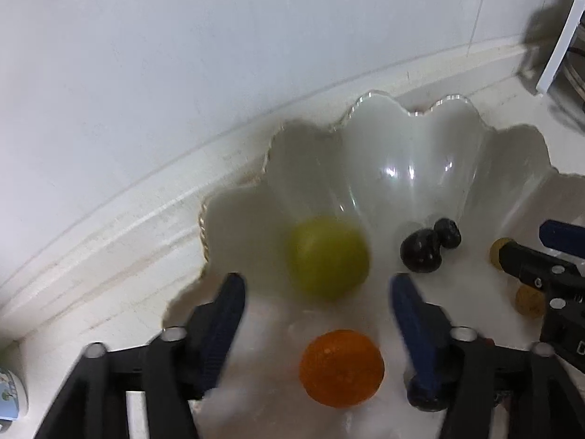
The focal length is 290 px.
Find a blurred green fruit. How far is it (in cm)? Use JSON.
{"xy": [328, 256], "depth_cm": 15.3}
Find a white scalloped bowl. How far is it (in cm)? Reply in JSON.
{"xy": [415, 139], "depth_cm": 18.4}
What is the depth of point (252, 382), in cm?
12.7
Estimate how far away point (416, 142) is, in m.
0.18
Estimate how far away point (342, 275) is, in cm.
15.7
